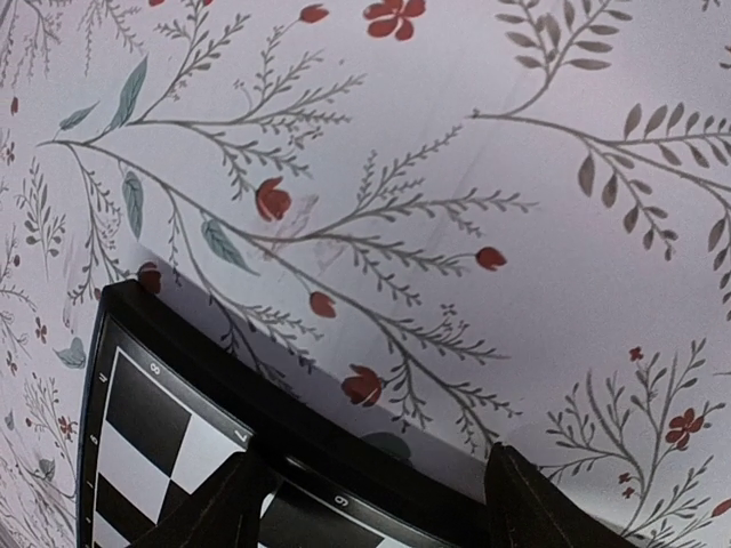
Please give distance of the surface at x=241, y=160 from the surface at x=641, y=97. That's roughly 10.9 centimetres.
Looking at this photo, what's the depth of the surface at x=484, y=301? Its depth is about 9.1 centimetres.
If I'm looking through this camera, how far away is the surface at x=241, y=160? Looks like 10.2 centimetres.
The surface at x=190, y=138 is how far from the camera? Estimated at 10.6 centimetres.
